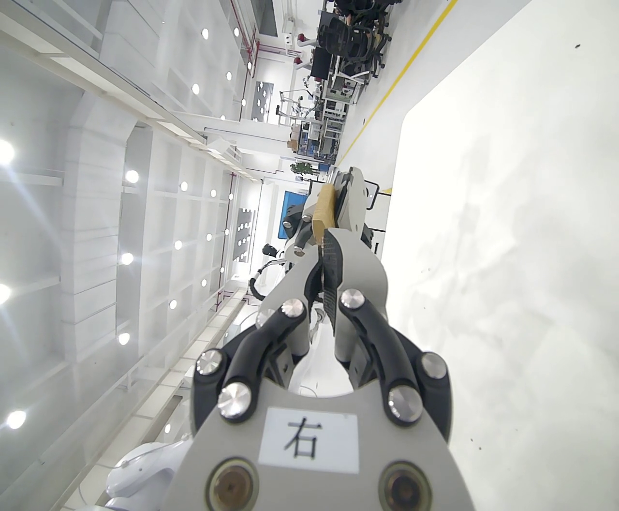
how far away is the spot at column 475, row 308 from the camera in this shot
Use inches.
~11.6 inches
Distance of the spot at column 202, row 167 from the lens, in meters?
~6.397 meters
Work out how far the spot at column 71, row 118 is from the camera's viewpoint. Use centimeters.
~320.0 centimeters
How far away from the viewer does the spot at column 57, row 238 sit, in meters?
~3.283 meters
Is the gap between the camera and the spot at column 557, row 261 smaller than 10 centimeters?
no
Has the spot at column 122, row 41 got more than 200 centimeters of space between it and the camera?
yes
